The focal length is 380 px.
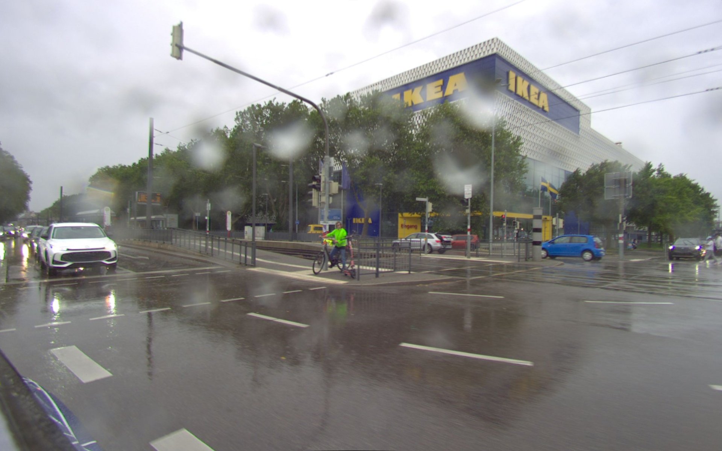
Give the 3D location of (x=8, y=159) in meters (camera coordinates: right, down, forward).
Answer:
(-67.63, -12.34, 73.21)

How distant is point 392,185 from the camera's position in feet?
150

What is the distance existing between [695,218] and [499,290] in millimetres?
74464

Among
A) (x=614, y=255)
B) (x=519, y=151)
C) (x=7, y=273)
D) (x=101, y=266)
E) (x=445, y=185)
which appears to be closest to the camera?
(x=101, y=266)

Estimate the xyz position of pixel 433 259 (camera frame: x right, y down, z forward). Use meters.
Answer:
(4.05, 1.76, 19.52)

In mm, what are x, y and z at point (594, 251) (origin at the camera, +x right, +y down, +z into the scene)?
(13222, 1463, 20716)

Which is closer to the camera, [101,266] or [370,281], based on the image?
[370,281]

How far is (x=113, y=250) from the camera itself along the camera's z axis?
12.6m

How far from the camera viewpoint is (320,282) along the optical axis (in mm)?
10431

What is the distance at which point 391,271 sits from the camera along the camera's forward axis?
1279 cm

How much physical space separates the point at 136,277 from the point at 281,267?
4763 mm

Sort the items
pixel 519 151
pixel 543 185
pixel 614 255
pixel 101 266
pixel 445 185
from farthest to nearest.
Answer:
pixel 543 185
pixel 519 151
pixel 445 185
pixel 614 255
pixel 101 266

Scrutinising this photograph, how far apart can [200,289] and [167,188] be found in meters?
60.1

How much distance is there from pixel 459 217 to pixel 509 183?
332 inches

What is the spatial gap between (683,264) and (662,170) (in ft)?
161

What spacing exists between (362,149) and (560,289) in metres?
43.0

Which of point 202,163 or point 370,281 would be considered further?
point 202,163

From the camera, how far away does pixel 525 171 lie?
143ft

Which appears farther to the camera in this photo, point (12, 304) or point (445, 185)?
point (445, 185)

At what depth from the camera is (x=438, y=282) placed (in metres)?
9.79

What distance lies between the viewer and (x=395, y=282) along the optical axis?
9.67 meters

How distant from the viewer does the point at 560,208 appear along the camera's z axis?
170ft

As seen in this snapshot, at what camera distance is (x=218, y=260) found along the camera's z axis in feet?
53.7
